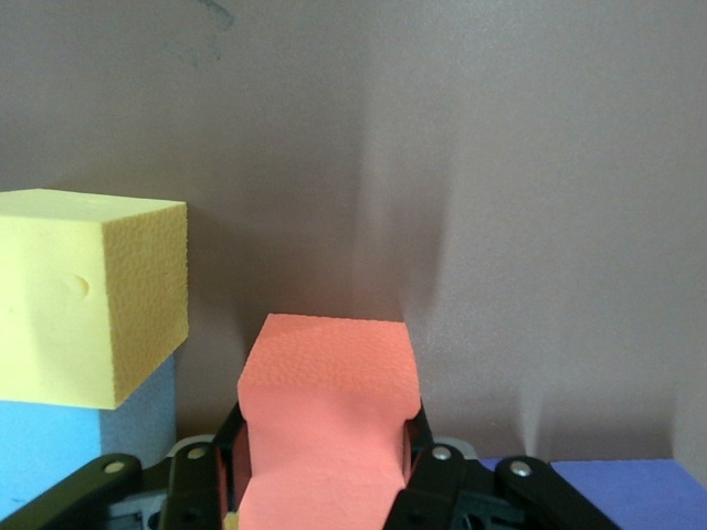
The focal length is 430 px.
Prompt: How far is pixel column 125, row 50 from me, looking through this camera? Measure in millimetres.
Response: Roughly 160 millimetres from the viewpoint.

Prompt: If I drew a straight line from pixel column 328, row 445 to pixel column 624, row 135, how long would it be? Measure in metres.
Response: Approximately 0.159 metres.

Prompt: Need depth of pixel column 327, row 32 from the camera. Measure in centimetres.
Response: Close to 15.8 centimetres.

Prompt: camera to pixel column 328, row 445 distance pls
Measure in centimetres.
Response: About 13.1 centimetres.

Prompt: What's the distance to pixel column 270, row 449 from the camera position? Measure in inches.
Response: The depth is 5.2 inches.

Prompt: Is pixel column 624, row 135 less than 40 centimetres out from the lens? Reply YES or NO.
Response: YES.

